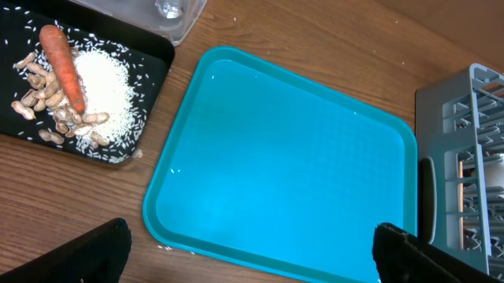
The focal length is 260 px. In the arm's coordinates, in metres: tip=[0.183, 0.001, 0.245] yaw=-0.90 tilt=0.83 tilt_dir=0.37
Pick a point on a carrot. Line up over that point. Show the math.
Carrot: pixel (53, 38)
Going straight down, the gripper lands at: (189, 228)
Offset right in the picture ≈ -0.188 m
Offset up in the picture ≈ 0.220 m
Picture right, in the arm's axes = (cos(yaw), sin(yaw)) = (cos(-0.90), sin(-0.90)) = (0.622, -0.783)
Picture up, in the arm's axes = (-sin(yaw), cos(yaw)) = (0.783, 0.622)
Move = offset right × picture right + offset up × picture up = -0.188 × (0.622, -0.783) + 0.220 × (0.783, 0.622) = (0.055, 0.284) m
New position = tip + move = (0.183, 0.001) + (0.055, 0.284) = (0.238, 0.285) m
Distance to move = √(0.055² + 0.284²) = 0.289 m
Already lined up (within 0.02 m)? 0.289 ≥ 0.02, so no
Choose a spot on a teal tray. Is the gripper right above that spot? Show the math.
Teal tray: pixel (286, 172)
Going straight down, the gripper lands at: (189, 228)
Offset right in the picture ≈ 0.135 m
Offset up in the picture ≈ 0.080 m
Picture right, in the arm's axes = (cos(yaw), sin(yaw)) = (cos(-0.90), sin(-0.90)) = (0.622, -0.783)
Picture up, in the arm's axes = (-sin(yaw), cos(yaw)) = (0.783, 0.622)
Move = offset right × picture right + offset up × picture up = 0.135 × (0.622, -0.783) + 0.080 × (0.783, 0.622) = (0.147, -0.056) m
New position = tip + move = (0.183, 0.001) + (0.147, -0.056) = (0.330, -0.055) m
Distance to move = √(0.147² + (-0.056)²) = 0.157 m
Lined up (within 0.02 m)? 0.157 ≥ 0.02, so no
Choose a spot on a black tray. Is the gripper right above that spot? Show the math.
Black tray: pixel (151, 50)
Going straight down, the gripper lands at: (189, 228)
Offset right in the picture ≈ -0.076 m
Offset up in the picture ≈ 0.242 m
Picture right, in the arm's axes = (cos(yaw), sin(yaw)) = (cos(-0.90), sin(-0.90)) = (0.622, -0.783)
Picture up, in the arm's axes = (-sin(yaw), cos(yaw)) = (0.783, 0.622)
Move = offset right × picture right + offset up × picture up = -0.076 × (0.622, -0.783) + 0.242 × (0.783, 0.622) = (0.142, 0.210) m
New position = tip + move = (0.183, 0.001) + (0.142, 0.210) = (0.325, 0.211) m
Distance to move = √(0.142² + 0.210²) = 0.254 m
Lined up (within 0.02 m)? 0.254 ≥ 0.02, so no
